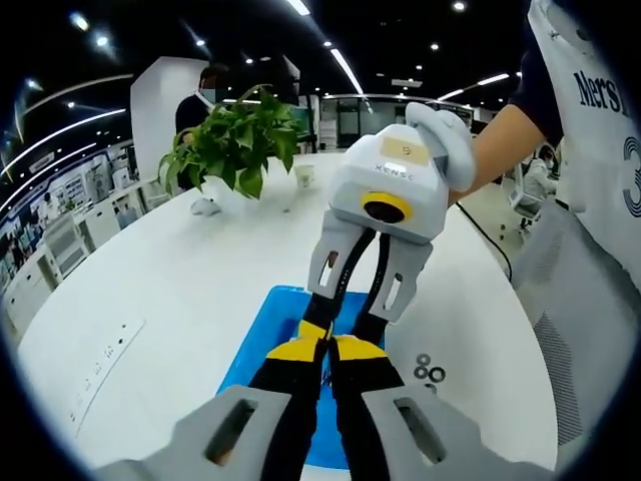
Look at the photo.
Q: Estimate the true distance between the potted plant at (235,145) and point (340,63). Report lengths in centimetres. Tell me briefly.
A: Somewhere around 484.5 centimeters.
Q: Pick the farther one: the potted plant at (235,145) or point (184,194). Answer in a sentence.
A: Point (184,194) is more distant.
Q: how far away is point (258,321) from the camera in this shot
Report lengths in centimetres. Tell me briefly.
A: Somewhere near 18.6 centimeters.
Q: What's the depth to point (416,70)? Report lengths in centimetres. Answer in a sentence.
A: It's roughly 344.2 centimeters from the lens.
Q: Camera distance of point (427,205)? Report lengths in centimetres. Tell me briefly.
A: Depth: 9.3 centimeters.
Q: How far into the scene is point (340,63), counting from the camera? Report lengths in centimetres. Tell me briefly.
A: Somewhere near 344.7 centimeters.
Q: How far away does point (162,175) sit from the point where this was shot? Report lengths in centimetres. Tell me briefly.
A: About 39.2 centimeters from the camera.
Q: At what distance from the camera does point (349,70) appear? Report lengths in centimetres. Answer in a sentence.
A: The camera is 378.4 centimeters from point (349,70).
